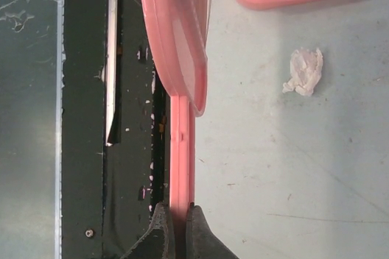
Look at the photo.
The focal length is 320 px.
### How wide do my fingers need to spread to hold the white scrap at (x=305, y=70)? Report lengths in centimetres. No need to be exact.
3 cm

### How much distance separates the camera from the pink hand brush at (x=181, y=161)? Report lengths in centimetres. No need to be exact.
14 cm

### I'd like the real length of the white scrap at (x=305, y=70), please. Report lengths in centimetres. No need to be exact.
4 cm

### what depth is the white scrap at (x=305, y=70) at
Report lengths in centimetres. No need to be exact.
29 cm

